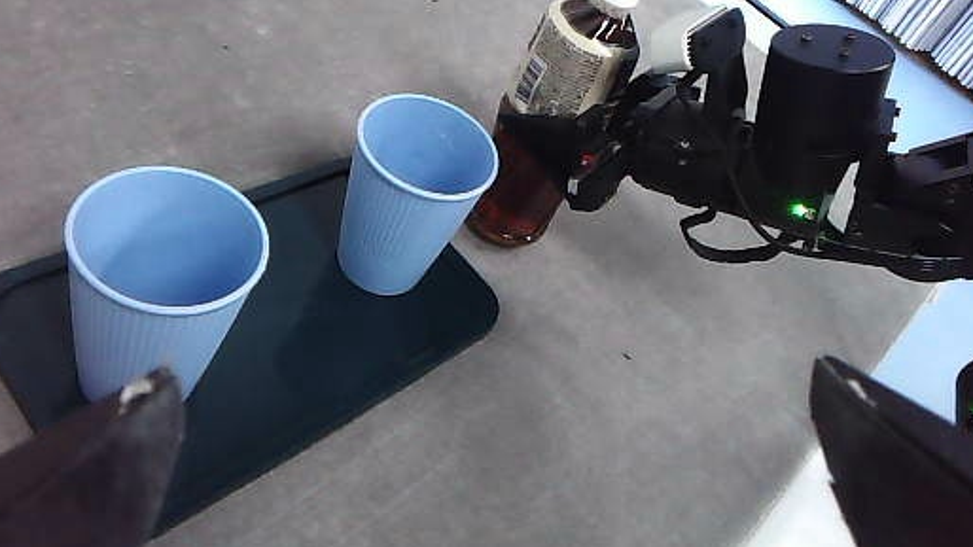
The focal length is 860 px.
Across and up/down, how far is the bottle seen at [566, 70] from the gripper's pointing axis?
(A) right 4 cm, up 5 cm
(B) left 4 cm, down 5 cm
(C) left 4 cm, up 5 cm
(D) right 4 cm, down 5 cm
D
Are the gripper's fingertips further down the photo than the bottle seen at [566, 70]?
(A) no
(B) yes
B
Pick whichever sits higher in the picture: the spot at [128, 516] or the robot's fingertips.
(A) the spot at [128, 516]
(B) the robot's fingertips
B
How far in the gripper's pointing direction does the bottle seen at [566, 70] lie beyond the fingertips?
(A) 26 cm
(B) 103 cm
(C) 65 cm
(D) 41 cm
D
